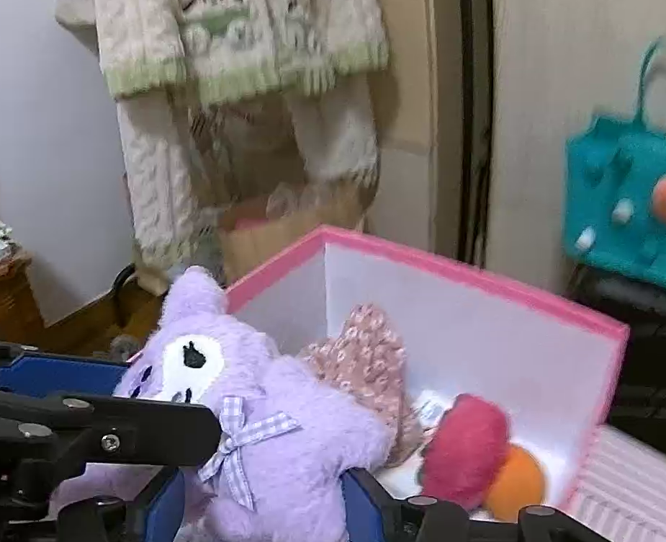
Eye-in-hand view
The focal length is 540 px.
Input: Give me the range from the camera to point (129, 243). (in cm) Number only.
Output: 149.7
Input: Which object has the greater depth, point (443, 440) or the knitted sweater at (228, 2)?
Output: knitted sweater at (228, 2)
Input: nearer the camera? the teal bag at (655, 218) or the box at (480, 282)
Output: box
Input: Tell me the distance between point (249, 261) and the teal bag at (655, 218). (in cm) Number only.
Output: 74.7
Input: Is point (388, 290) nearer than 72 cm to the camera or not? True or false?
Output: true
Input: How much is the distance from the knitted sweater at (228, 2) to the box at (480, 282), in cm? Number only.
Output: 69.4
Input: distance point (305, 497) and the floral pink toy at (366, 347)
(in cm) Number only.
Output: 14.3
Input: camera distance: the floral pink toy at (366, 347) less than point (249, 261)? True or false?
Output: true
